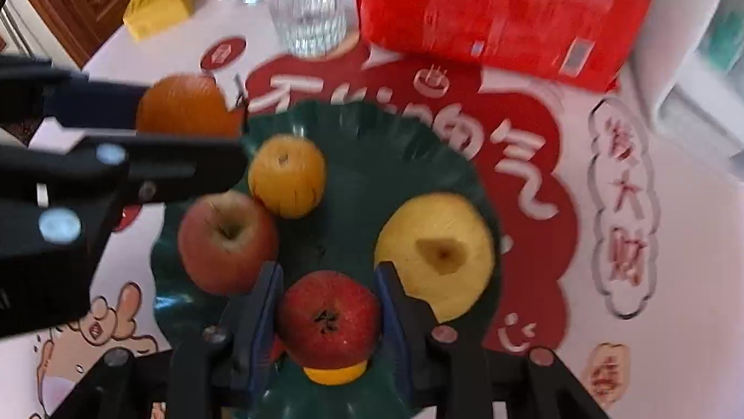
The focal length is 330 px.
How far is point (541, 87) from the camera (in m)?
0.269
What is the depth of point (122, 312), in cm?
22.6
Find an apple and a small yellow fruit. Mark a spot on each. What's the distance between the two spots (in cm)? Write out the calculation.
Apple: at (227, 235), depth ≈ 18.4 cm
Small yellow fruit: at (288, 169), depth ≈ 20.1 cm
Difference in the image plane ≈ 5.1 cm
Depth difference = 20.1 - 18.4 = 1.7 cm
Total distance = √(difference in the image plane² + depth difference²) = √(5.1² + 1.7²) = 5.4 cm
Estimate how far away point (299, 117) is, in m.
0.259
